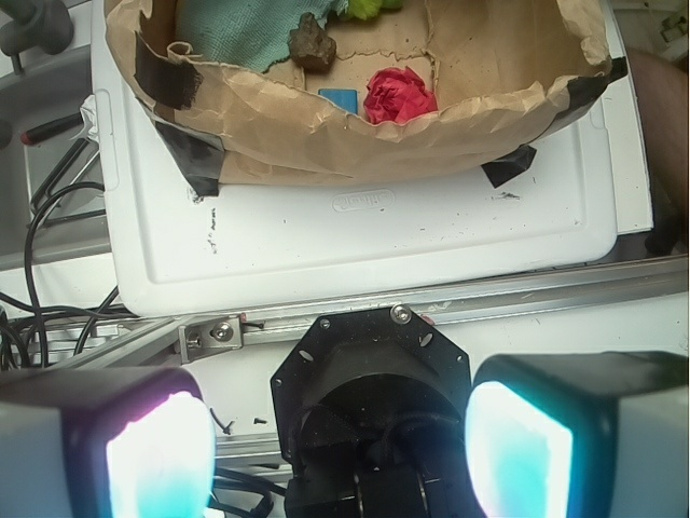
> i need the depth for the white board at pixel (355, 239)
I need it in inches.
11.2 inches
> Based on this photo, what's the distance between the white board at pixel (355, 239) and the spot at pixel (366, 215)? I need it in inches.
0.8 inches
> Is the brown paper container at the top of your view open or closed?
It's open.
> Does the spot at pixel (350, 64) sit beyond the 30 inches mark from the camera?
No
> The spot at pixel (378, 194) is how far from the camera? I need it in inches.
11.2 inches
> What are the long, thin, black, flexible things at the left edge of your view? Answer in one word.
Cables
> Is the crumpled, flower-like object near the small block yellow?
No, it's red.
